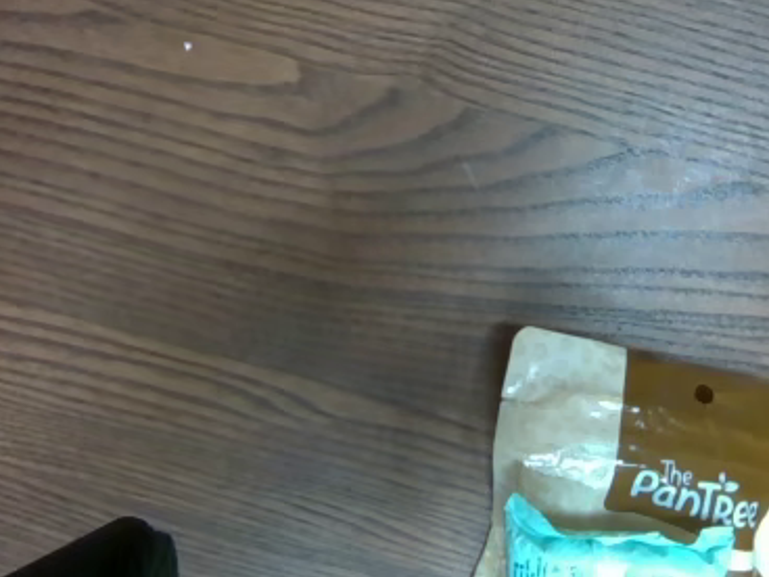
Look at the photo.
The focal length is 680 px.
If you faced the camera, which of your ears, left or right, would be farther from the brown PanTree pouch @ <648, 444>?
Right
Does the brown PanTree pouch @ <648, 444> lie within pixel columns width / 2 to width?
Yes
